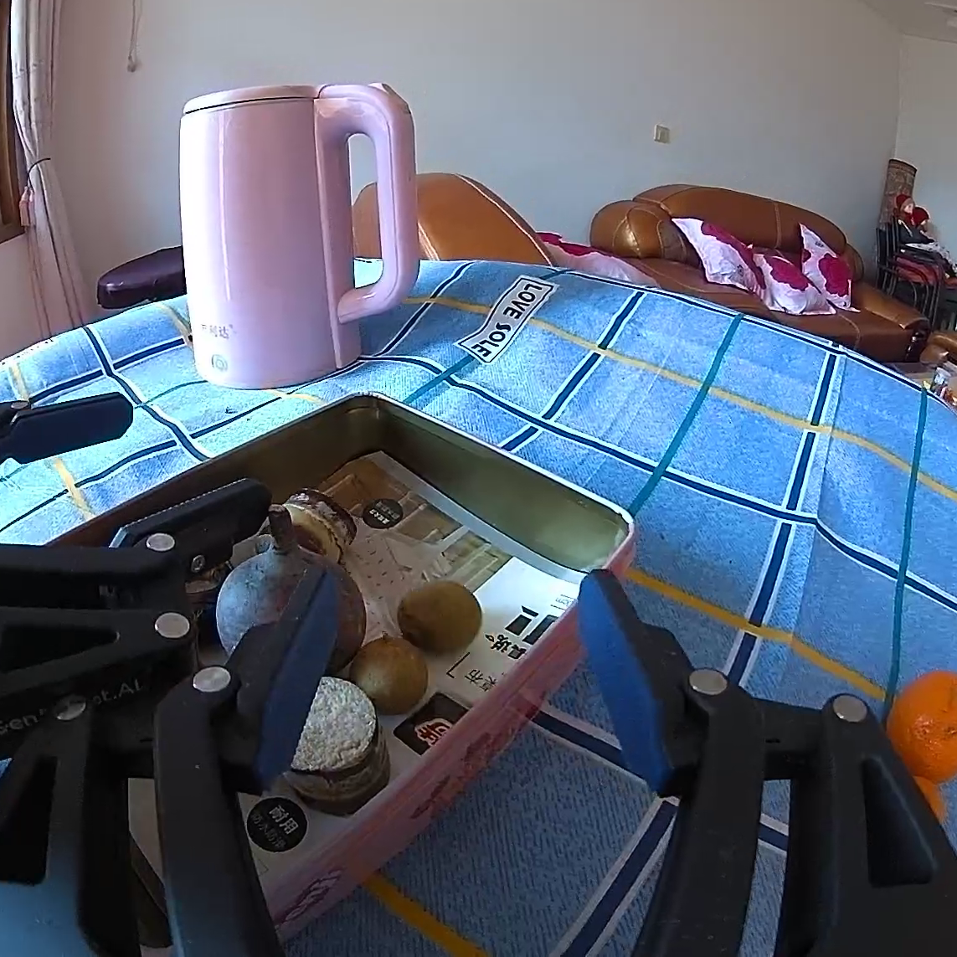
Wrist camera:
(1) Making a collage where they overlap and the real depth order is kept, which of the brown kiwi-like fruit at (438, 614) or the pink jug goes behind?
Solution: The pink jug
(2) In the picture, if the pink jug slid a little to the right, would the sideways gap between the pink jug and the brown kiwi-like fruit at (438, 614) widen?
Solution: No
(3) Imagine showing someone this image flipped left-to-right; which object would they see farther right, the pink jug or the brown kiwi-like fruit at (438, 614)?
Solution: The pink jug
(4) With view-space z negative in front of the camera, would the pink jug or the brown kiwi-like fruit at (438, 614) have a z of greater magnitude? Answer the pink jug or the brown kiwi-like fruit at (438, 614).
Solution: The pink jug
